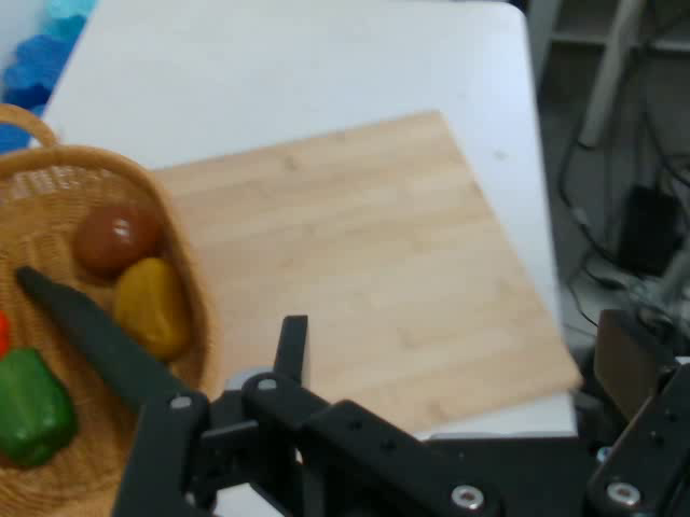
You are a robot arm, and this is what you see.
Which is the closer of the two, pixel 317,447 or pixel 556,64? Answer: pixel 317,447
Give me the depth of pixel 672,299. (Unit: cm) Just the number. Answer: 145.8
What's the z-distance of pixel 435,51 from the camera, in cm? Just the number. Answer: 83.6
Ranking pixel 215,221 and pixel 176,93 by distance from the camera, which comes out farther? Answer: pixel 176,93
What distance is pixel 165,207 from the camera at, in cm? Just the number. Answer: 59.0
